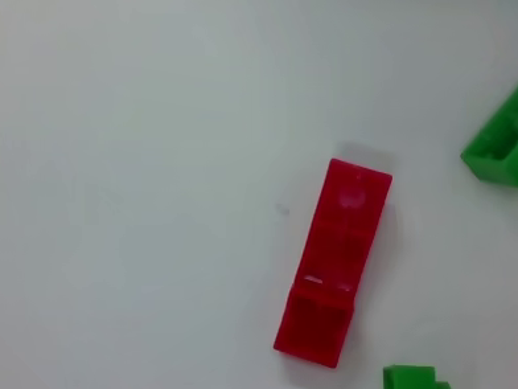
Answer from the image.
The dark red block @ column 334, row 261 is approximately 1.5cm in width.
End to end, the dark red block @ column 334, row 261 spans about 4.9cm.
